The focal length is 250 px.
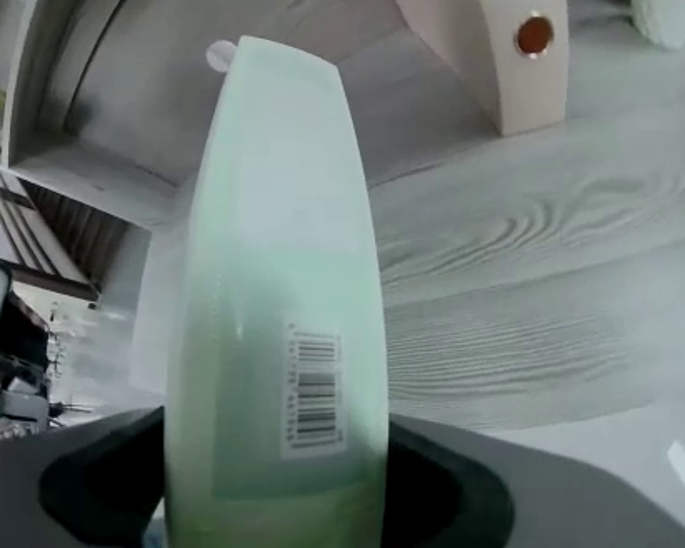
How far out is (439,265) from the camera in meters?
0.188

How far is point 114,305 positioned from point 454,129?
273.9 centimetres

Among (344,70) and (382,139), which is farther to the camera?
(344,70)

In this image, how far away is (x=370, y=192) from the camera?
234 millimetres

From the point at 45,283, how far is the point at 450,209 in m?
3.385

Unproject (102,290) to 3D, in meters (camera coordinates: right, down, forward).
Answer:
(-2.691, 0.151, 2.009)

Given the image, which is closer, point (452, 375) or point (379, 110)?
point (452, 375)

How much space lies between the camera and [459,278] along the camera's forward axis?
17.9 cm

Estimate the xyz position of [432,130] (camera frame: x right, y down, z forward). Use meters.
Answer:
(0.087, -0.130, 0.222)

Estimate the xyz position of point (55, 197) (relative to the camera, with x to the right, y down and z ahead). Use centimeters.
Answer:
(-372.9, -118.5, 191.9)

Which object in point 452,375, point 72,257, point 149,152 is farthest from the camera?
point 72,257

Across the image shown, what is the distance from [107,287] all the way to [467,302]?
3.145 m

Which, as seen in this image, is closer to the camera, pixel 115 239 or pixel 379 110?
pixel 379 110

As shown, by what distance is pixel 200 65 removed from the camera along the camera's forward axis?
0.910 ft

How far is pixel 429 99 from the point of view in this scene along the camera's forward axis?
0.232 metres

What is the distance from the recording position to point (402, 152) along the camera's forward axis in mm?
230

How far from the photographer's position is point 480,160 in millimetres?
194

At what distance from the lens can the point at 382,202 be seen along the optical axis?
0.738 ft

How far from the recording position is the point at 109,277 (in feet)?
6.516

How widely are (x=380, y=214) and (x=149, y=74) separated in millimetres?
405

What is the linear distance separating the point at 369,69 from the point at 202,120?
0.291 m

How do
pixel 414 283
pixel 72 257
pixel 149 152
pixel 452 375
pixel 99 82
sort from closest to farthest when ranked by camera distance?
pixel 452 375 → pixel 414 283 → pixel 99 82 → pixel 149 152 → pixel 72 257

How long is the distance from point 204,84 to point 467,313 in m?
0.457
